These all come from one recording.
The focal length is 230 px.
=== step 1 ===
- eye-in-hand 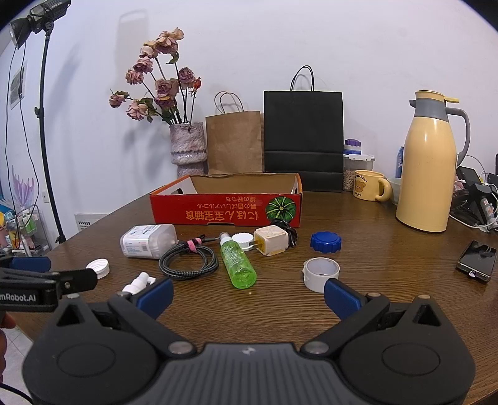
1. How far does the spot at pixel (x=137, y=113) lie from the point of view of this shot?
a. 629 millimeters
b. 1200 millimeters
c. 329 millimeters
a. 629 millimeters
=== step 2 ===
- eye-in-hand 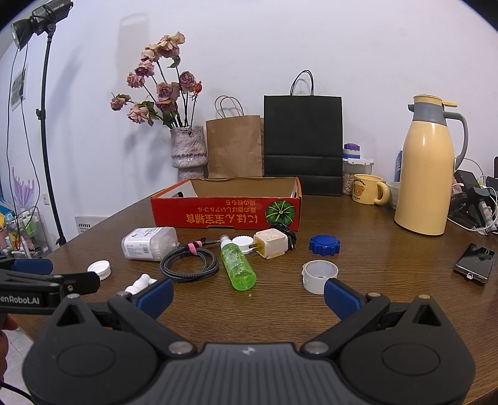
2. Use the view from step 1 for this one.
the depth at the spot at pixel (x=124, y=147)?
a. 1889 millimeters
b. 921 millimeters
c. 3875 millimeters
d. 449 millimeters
b. 921 millimeters
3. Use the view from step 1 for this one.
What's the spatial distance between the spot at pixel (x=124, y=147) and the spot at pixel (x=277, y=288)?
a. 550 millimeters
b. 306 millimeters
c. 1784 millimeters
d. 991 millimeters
d. 991 millimeters
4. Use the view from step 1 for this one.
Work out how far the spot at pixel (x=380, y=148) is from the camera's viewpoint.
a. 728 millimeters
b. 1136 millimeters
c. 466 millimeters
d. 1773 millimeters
a. 728 millimeters
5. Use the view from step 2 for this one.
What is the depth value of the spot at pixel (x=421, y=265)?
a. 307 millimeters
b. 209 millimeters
a. 307 millimeters
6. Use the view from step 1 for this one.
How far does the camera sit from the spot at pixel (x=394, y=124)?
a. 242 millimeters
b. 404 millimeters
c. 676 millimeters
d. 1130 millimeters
c. 676 millimeters
